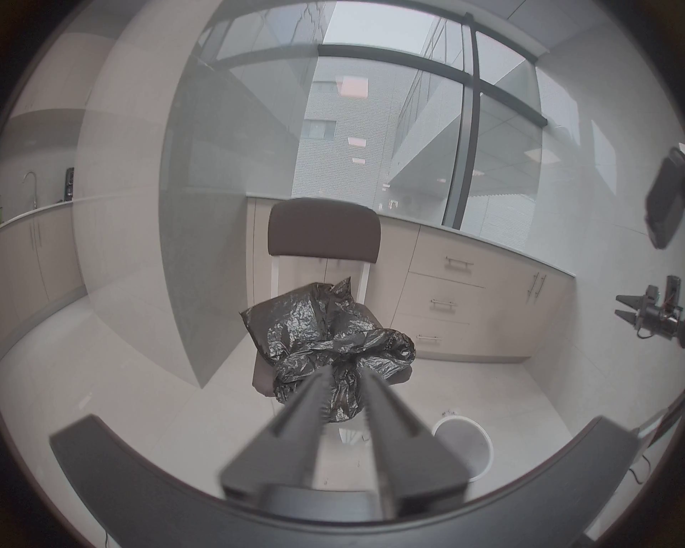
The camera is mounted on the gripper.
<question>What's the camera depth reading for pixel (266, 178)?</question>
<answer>88.7 centimeters from the camera.</answer>
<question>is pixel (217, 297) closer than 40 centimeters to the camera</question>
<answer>no</answer>
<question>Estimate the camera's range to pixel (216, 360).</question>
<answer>About 71.2 centimeters from the camera.</answer>
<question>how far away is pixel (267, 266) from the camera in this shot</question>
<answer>Somewhere near 88.4 centimeters.</answer>
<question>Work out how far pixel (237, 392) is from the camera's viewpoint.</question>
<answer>Estimated at 65.8 centimeters.</answer>
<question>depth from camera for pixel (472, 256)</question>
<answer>I'd say 76.2 centimeters.</answer>
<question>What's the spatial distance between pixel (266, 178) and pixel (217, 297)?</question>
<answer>Looks like 65.8 centimeters.</answer>
